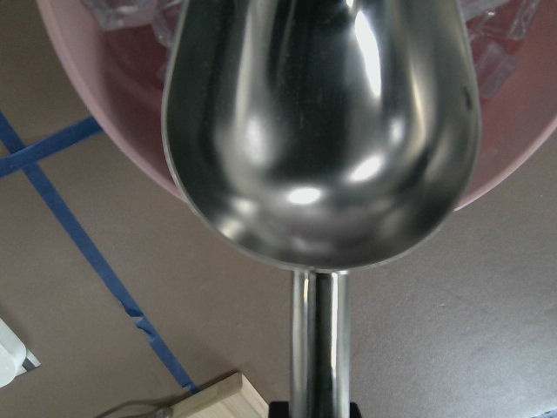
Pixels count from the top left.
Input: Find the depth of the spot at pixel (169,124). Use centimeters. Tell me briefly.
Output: 12.2 cm from the camera.
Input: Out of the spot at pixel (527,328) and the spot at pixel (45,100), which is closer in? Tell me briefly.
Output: The spot at pixel (45,100) is closest.
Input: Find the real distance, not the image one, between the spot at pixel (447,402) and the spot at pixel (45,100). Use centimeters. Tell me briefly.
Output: Estimated: 38.0 cm.
